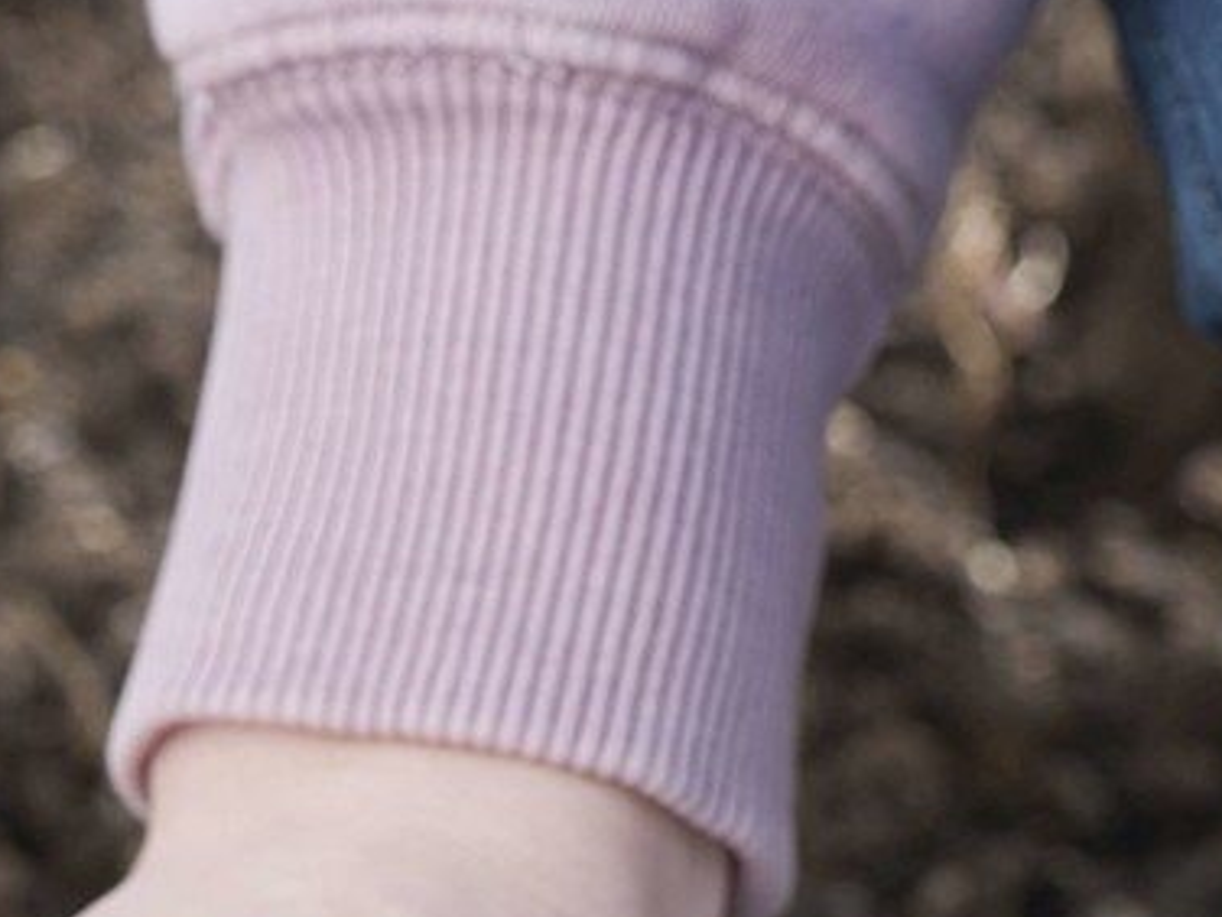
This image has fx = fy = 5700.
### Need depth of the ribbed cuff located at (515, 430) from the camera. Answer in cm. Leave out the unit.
61

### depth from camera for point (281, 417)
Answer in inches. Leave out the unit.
24

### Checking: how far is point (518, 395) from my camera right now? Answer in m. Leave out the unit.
0.61

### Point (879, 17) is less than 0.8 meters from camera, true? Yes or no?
Yes

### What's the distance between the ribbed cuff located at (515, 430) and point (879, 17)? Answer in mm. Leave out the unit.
63

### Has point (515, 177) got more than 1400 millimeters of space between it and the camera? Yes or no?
No

